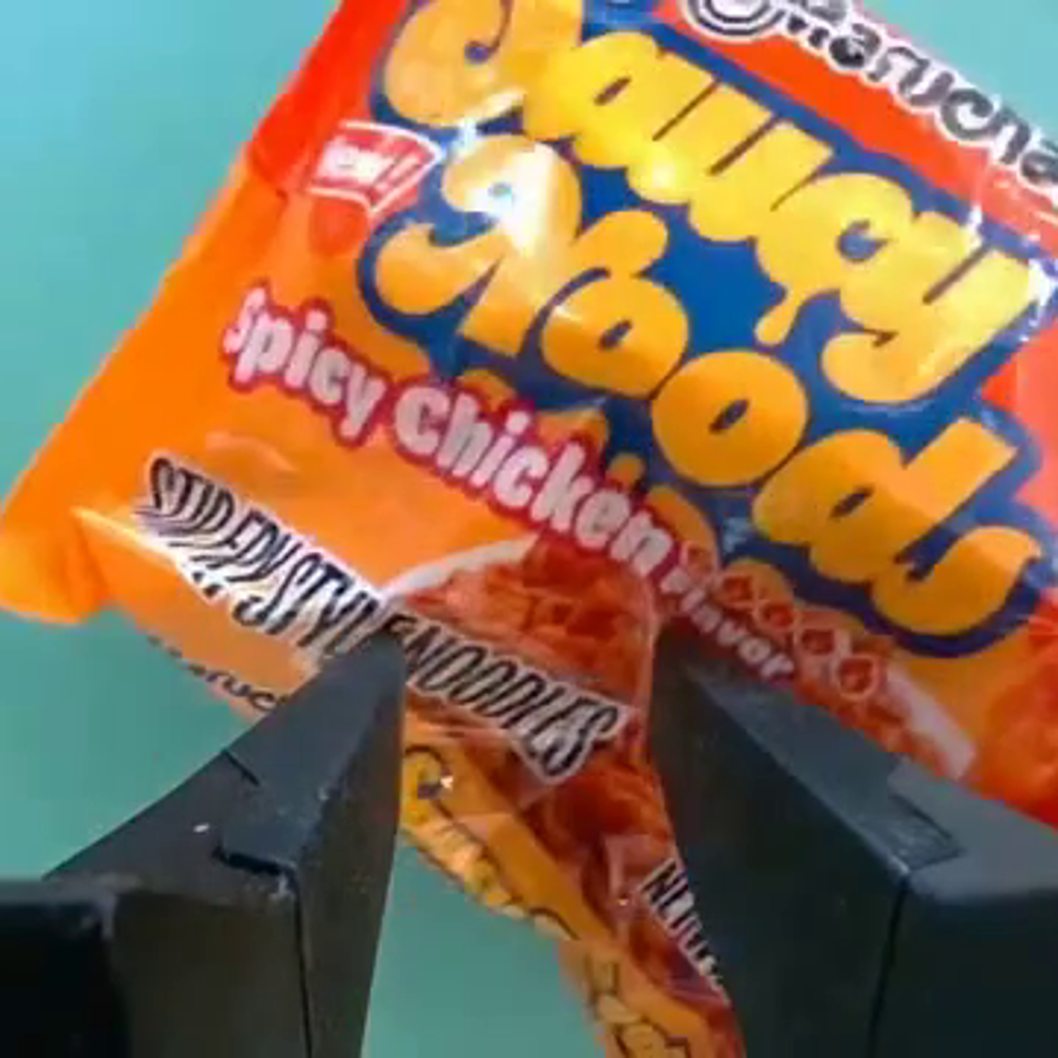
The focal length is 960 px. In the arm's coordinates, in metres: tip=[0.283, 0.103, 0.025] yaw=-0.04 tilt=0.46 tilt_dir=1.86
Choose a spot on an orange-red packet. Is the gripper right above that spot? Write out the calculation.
Orange-red packet: at (700, 474)
Going straight down, the gripper lands at: (551, 691)
Error right in the image ≈ 0.016 m
Error up in the image ≈ 0.024 m
Image right, in the arm's axes = (cos(yaw), sin(yaw)) = (cos(-0.04), sin(-0.04)) = (0.999, -0.040)
Image up, in the arm's axes = (-sin(yaw), cos(yaw)) = (0.040, 0.999)
Move = error right × image right + error up × image up = 0.016 × (0.999, -0.040) + 0.024 × (0.040, 0.999) = (0.017, 0.023) m
Goal = tip + move = (0.283, 0.103) + (0.017, 0.023) = (0.300, 0.126) m
Length of the move = √(0.017² + 0.023²) = 0.029 m
Lined up (within 0.02 m)? 0.029 ≥ 0.02, so no
